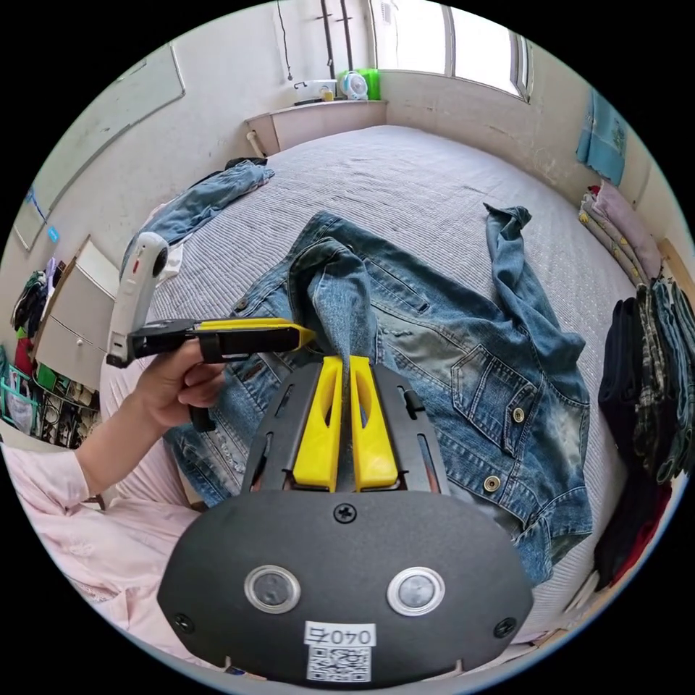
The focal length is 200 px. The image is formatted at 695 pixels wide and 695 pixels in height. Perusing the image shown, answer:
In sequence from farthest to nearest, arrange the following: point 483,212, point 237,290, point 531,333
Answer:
point 483,212
point 237,290
point 531,333

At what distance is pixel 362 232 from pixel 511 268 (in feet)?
1.016

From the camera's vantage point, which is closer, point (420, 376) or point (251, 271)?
point (420, 376)

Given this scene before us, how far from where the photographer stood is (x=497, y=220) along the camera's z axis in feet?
1.274

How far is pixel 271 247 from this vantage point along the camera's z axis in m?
0.398

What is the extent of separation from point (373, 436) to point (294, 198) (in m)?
0.692

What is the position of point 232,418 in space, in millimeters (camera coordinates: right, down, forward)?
(-162, 86, 248)

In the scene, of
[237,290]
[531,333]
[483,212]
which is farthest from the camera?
[483,212]

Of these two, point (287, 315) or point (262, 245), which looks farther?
point (262, 245)

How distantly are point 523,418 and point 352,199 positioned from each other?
0.642m

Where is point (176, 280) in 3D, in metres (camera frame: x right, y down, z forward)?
(-0.442, -0.192, 0.387)

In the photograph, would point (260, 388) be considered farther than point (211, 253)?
No

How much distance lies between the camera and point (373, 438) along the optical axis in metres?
0.071

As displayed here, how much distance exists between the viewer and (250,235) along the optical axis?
0.428 metres

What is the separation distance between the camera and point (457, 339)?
0.269 m

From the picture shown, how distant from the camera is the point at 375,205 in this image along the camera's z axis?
0.453 metres

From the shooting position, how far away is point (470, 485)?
0.203 m

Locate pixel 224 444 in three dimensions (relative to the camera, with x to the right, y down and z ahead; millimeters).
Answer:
(-174, 123, 236)

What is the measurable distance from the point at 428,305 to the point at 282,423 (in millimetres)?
303

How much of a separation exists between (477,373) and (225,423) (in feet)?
1.213

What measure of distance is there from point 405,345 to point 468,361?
0.330 feet

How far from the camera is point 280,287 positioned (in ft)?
1.071

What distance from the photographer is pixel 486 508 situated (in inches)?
7.21
